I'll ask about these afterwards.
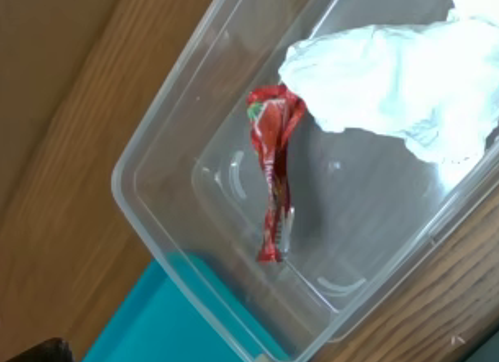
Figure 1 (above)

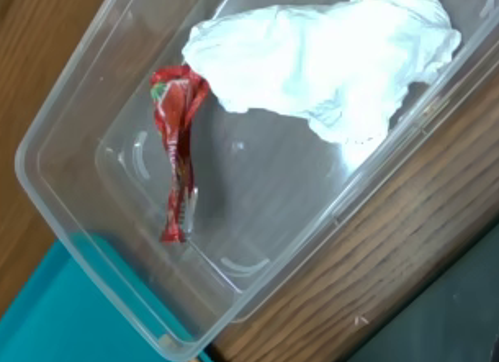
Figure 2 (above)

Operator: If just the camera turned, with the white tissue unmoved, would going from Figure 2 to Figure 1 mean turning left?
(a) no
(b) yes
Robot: b
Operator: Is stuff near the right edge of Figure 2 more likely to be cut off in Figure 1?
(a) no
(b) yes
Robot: b
